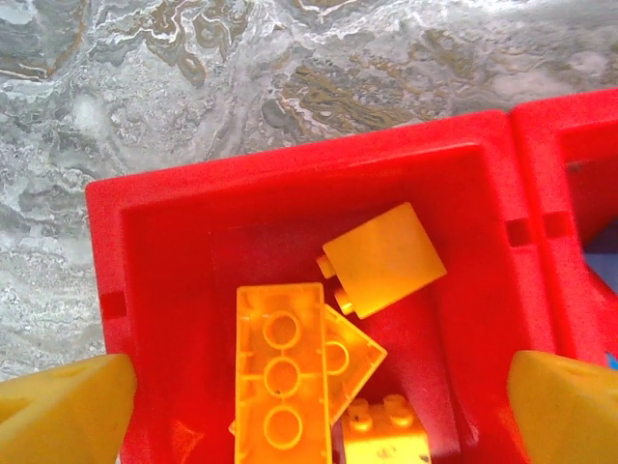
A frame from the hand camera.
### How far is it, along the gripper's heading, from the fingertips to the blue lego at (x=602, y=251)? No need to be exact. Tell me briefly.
Roughly 3 inches ahead of the tips.

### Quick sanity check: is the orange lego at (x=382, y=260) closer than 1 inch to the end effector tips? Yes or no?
no

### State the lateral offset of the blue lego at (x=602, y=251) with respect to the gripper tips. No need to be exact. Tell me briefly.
Should be 5 inches to the right.

